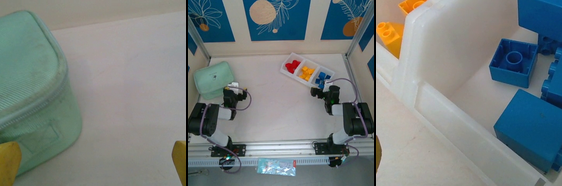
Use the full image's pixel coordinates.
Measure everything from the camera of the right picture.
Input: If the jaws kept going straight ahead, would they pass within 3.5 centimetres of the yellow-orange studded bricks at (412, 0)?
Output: no
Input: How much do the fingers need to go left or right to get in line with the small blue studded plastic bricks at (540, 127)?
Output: About 3.2 centimetres right.
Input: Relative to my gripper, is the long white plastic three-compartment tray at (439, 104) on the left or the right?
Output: Hmm, left.
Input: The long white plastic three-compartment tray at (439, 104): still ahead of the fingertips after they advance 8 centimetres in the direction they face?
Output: no
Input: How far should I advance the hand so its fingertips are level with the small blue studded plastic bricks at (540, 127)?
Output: About 2.3 centimetres, forward only.
